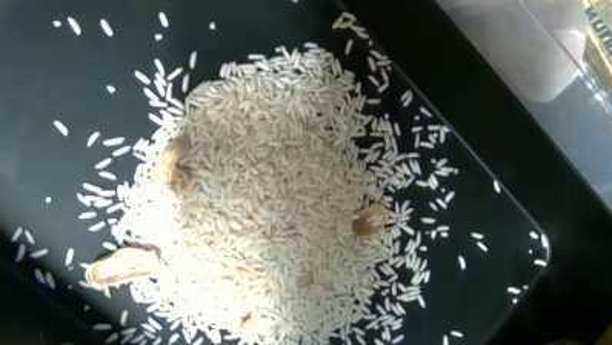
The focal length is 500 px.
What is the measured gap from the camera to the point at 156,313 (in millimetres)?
200

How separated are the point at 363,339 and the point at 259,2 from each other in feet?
0.497

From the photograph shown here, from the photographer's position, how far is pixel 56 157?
19.0 cm

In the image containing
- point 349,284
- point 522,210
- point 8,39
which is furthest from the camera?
point 522,210

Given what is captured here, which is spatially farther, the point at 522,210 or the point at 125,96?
the point at 522,210

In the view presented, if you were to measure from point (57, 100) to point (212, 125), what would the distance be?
0.058 meters

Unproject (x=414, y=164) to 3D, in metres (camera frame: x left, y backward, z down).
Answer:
(-0.049, -0.224, -0.004)

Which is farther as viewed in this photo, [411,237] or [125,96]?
[411,237]

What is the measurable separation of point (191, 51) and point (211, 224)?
69 mm

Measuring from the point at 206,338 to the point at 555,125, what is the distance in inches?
6.80

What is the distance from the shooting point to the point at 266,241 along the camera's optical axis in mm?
208

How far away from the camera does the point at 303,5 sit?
211 millimetres

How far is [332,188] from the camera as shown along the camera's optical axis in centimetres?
21.4

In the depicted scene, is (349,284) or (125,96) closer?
(125,96)

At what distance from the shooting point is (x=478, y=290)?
0.234 metres

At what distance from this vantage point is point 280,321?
211 millimetres

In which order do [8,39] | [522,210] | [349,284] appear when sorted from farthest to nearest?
[522,210] > [349,284] > [8,39]

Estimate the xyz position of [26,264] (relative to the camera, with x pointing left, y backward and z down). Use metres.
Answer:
(0.106, -0.189, 0.035)

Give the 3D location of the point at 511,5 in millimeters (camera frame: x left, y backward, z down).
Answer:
(-76, -187, -62)

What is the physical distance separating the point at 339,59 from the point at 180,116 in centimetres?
7.1

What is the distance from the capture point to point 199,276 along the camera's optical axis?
0.665 feet

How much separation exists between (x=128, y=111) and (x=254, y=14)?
0.064 m

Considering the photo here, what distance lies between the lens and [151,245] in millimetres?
198
